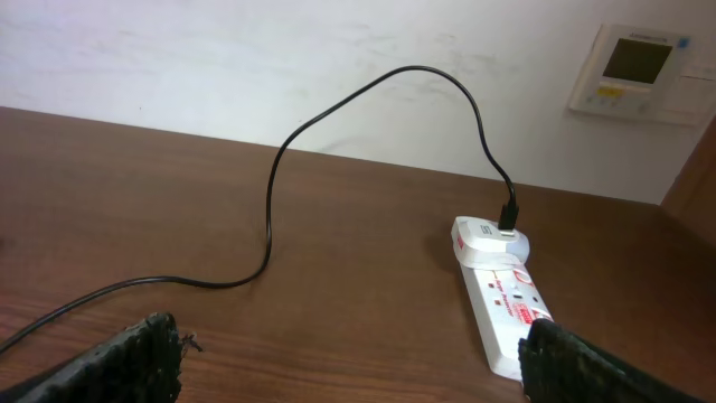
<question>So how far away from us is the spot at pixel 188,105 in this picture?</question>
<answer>~0.591 meters</answer>
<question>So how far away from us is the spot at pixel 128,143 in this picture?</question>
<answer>~0.551 meters</answer>
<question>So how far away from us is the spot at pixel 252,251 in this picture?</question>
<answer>~0.377 meters</answer>
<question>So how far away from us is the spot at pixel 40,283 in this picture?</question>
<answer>~0.302 meters</answer>
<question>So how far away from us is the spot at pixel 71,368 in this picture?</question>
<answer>~0.064 meters</answer>
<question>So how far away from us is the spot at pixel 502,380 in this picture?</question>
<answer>~0.285 meters</answer>
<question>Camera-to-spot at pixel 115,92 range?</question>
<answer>~0.585 meters</answer>
